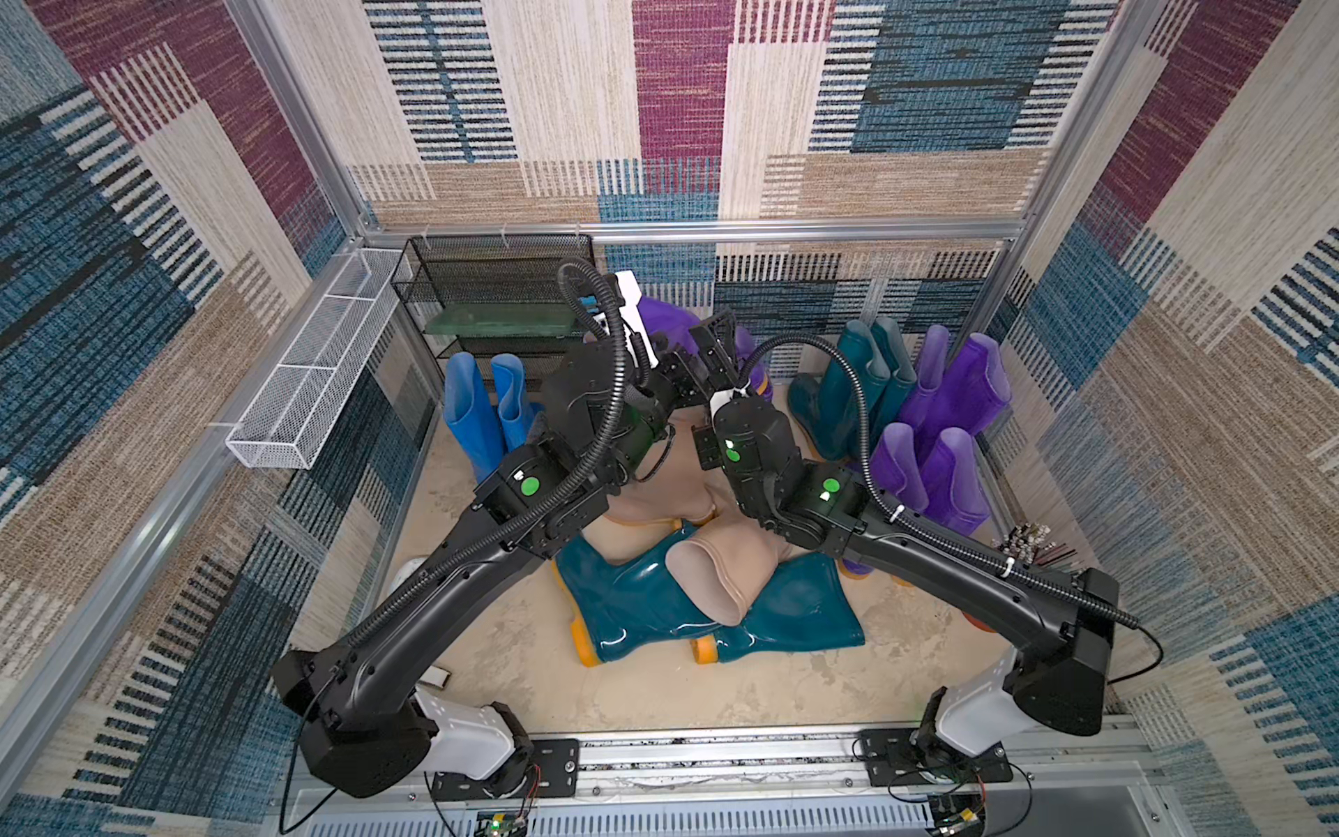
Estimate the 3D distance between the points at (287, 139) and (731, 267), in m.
0.746
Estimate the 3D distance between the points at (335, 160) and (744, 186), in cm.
67.0
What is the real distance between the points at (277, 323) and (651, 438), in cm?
65.1
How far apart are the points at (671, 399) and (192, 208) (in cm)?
62.3
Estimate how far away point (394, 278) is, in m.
0.877
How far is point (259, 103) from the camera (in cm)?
73.6
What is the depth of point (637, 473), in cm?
45.4
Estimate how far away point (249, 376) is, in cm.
70.1
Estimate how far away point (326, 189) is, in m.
0.867
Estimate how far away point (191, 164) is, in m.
0.627
